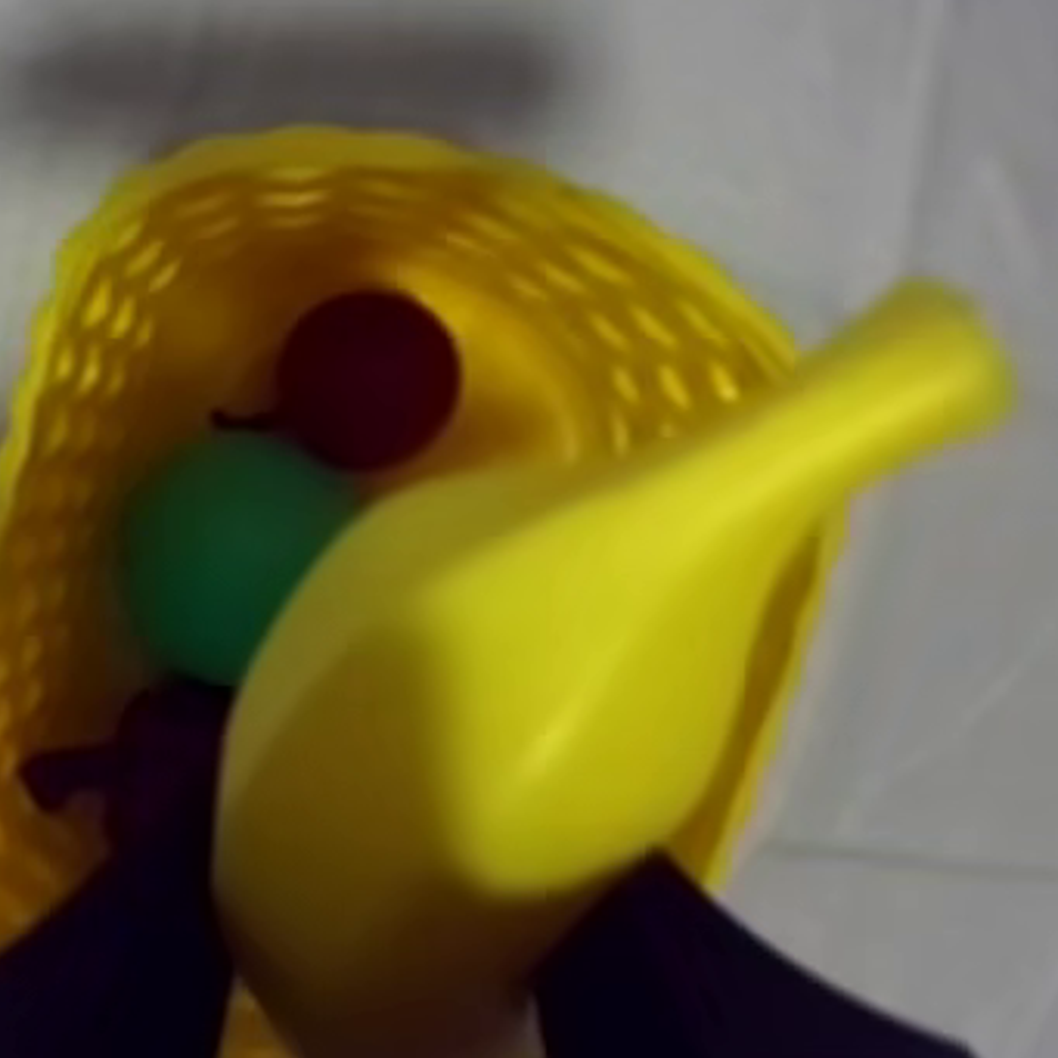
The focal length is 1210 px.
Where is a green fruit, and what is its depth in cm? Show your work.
Pixel: (240, 510)
Opposite edges: (147, 646), (284, 443)
Apparent size = √((284 - 147)² + (646 - 443)²) = 245 px
Actual size ≈ 5.9 cm
Distance from the camera = focal length · actual size / apparent size = 1210 · 5.9 / 245 = 29.1 cm
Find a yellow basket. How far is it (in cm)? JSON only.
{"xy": [618, 342], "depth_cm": 29.8}
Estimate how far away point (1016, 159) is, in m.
0.363
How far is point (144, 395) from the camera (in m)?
0.287
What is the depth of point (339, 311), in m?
0.291
